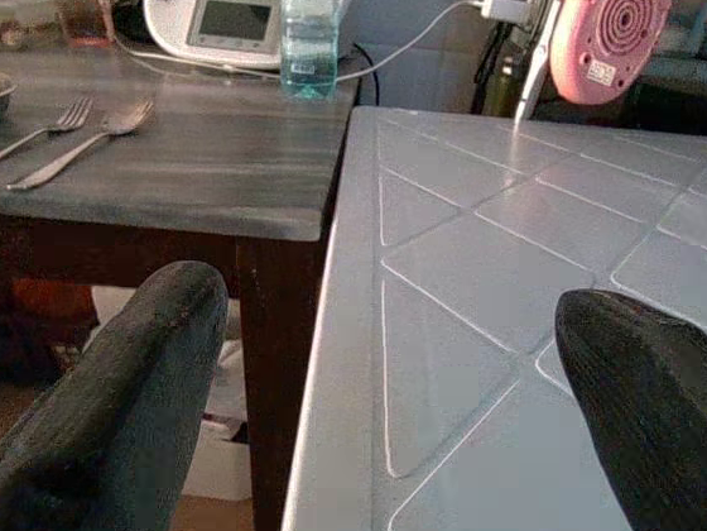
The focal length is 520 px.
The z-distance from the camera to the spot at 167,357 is 71 millimetres.
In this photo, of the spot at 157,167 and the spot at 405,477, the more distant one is the spot at 157,167.
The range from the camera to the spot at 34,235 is 370 millimetres.
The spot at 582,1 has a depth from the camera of 499 millimetres.
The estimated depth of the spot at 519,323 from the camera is 256 millimetres.
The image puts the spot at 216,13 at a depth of 672 millimetres.
